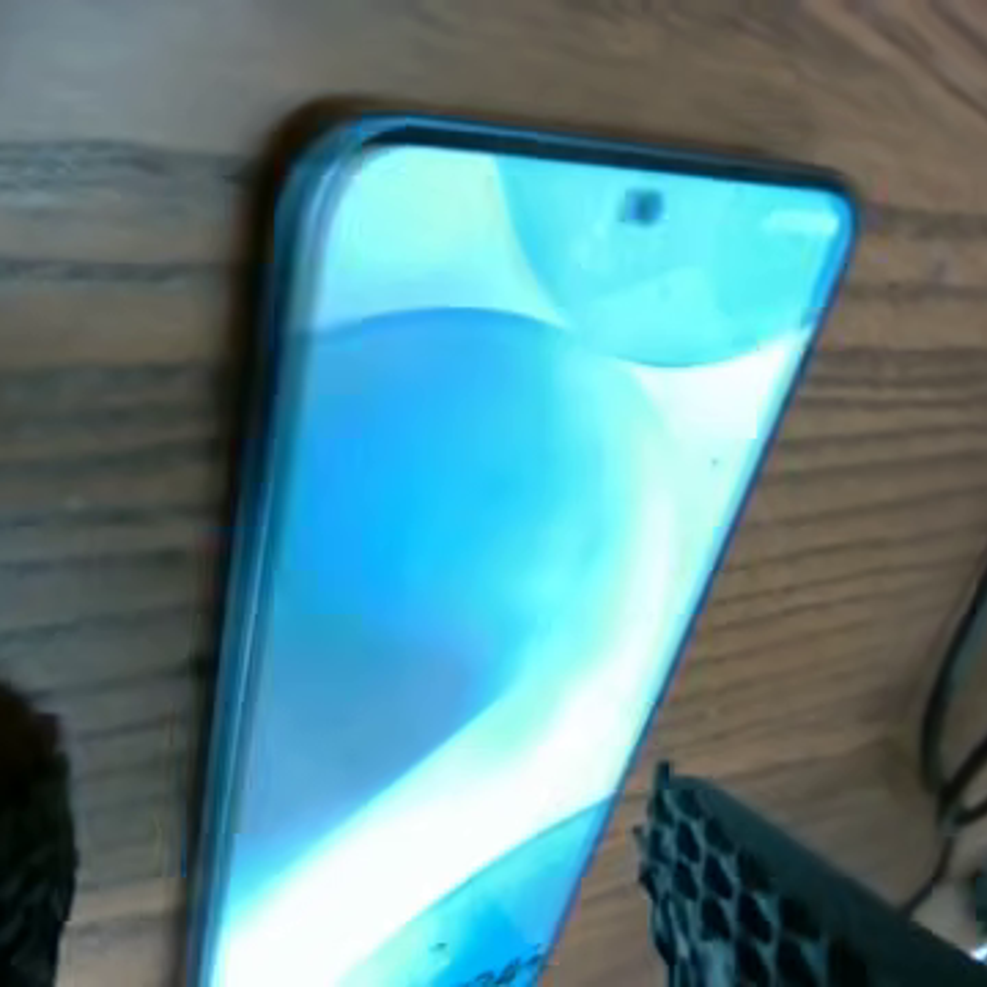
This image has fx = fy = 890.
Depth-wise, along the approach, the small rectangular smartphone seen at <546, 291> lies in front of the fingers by 1.5 centimeters.
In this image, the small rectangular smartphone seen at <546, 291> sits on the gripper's right.
